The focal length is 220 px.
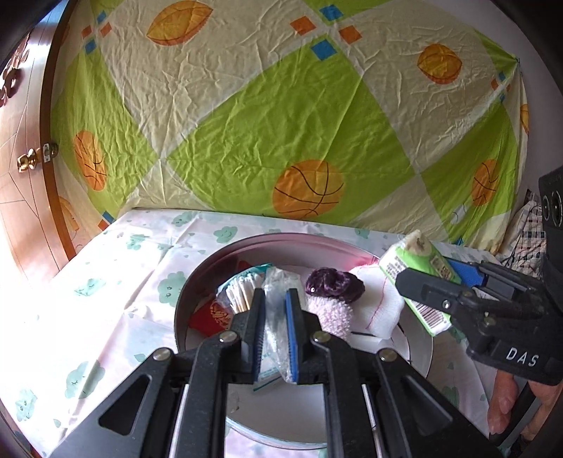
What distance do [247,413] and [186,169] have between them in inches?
17.01

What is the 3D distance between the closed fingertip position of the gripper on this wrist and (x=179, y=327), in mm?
100

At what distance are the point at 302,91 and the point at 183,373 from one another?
0.419 m

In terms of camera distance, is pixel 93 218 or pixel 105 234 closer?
pixel 105 234

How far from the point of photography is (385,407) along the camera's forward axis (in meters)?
0.048

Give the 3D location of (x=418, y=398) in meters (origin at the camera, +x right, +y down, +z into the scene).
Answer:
(0.047, 0.052, 0.044)

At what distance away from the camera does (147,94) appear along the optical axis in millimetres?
308

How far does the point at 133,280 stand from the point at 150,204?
0.262 meters

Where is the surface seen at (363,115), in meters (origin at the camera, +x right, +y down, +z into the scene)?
(0.169, -0.241, 0.337)

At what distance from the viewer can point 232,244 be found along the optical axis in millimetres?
271

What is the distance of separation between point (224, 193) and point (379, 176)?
0.337 metres

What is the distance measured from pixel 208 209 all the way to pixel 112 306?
1.008ft

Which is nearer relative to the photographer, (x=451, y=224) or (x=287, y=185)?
(x=287, y=185)

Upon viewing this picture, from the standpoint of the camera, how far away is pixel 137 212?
468 mm

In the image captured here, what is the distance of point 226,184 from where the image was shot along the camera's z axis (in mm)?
429

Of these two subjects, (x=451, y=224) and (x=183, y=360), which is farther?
(x=451, y=224)

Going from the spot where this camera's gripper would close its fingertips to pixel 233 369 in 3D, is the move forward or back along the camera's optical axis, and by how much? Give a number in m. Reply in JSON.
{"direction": "back", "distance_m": 0.062}

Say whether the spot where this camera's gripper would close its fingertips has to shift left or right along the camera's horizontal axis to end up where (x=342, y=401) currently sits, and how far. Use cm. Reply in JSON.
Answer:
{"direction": "right", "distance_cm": 2.0}

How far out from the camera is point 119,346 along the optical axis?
0.179 meters

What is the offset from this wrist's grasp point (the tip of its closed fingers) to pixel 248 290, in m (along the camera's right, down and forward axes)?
(-0.025, 0.011, 0.065)

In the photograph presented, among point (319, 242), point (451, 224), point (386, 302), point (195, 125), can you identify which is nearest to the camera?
point (386, 302)

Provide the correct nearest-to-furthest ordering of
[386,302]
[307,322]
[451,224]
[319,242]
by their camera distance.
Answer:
1. [307,322]
2. [386,302]
3. [319,242]
4. [451,224]

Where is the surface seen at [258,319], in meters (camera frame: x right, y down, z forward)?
(-0.008, 0.037, 0.096)

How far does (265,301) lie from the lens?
0.118 meters

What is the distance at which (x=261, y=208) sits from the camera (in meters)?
0.467

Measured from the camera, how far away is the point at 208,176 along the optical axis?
0.418 m

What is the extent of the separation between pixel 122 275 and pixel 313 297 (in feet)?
0.960
